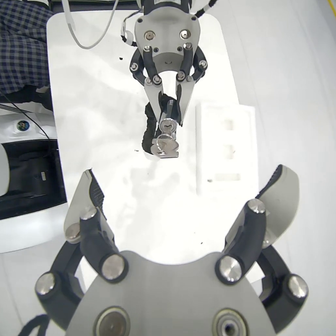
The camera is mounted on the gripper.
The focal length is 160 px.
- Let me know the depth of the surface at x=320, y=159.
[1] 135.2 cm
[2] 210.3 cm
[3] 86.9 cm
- [1] 135.2 cm
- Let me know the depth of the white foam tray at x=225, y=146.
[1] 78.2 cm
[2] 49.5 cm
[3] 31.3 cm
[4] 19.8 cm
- [2] 49.5 cm
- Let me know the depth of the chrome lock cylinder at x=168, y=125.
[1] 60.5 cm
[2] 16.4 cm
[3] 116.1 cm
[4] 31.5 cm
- [2] 16.4 cm
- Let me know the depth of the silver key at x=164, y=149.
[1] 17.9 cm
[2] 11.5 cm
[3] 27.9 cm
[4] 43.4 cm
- [1] 17.9 cm
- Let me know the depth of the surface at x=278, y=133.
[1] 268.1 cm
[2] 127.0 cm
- [2] 127.0 cm
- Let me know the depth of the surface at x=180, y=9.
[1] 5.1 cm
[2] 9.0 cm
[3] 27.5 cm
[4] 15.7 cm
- [4] 15.7 cm
